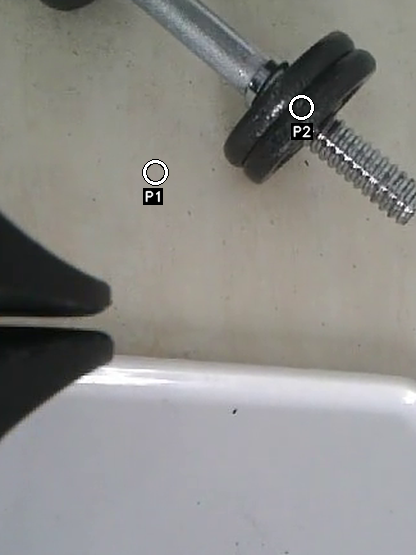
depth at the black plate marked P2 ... 31.1 cm
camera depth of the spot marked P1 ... 38.8 cm
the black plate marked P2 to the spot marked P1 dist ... 11.0 cm
